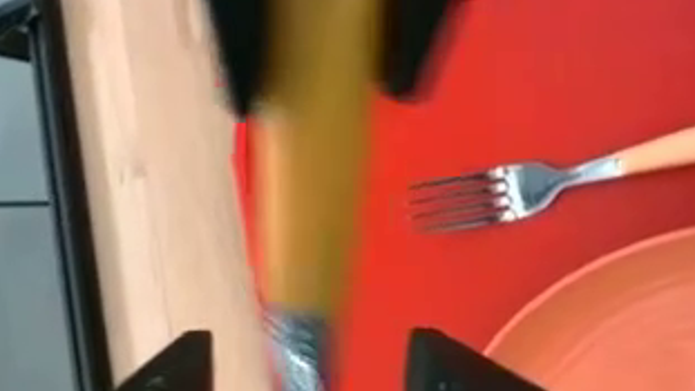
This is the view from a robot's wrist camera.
What's the z-distance of the fork seen at (582, 170) from the camera?
Answer:
approximately 30.5 centimeters
I need to know which of point (7, 86) and point (532, 63) is farther from the camera.
Answer:
point (7, 86)
how much further back is point (108, 304) compared to point (311, 331)
Answer:
approximately 36.5 centimeters
camera to point (374, 280) distance pls
Answer:
approximately 36.3 centimeters
How far does the camera sit from point (50, 372)?
Answer:
approximately 187.2 centimeters
Distance from point (532, 63) to the fork seen at (582, 170)?
Answer:
approximately 5.4 centimeters
From the camera, how far is point (12, 175)?
Answer:
approximately 203.6 centimeters
